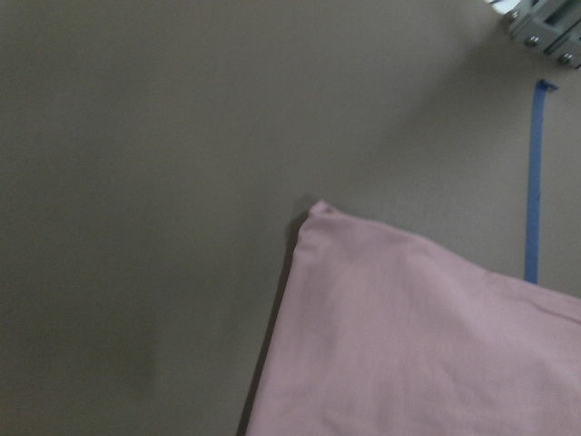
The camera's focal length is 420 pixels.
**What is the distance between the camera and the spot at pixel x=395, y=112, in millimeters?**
Around 269 mm.

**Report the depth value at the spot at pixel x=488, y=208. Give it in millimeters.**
About 275 mm from the camera.

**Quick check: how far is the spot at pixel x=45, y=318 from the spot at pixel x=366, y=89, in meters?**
approx 0.22 m

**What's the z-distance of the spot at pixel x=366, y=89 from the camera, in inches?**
11 in, roughly.

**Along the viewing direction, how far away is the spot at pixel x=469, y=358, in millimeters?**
Around 240 mm.

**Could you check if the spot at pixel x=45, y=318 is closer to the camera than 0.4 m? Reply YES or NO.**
YES

